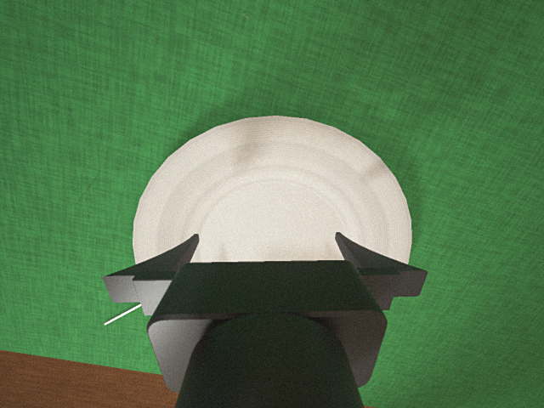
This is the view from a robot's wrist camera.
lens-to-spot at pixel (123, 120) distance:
16.2 centimeters
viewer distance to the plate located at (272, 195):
18.2 centimeters
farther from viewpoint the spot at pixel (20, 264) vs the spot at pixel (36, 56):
The spot at pixel (20, 264)
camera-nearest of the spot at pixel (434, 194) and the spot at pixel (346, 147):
The spot at pixel (346, 147)
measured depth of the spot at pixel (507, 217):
19.9 centimeters
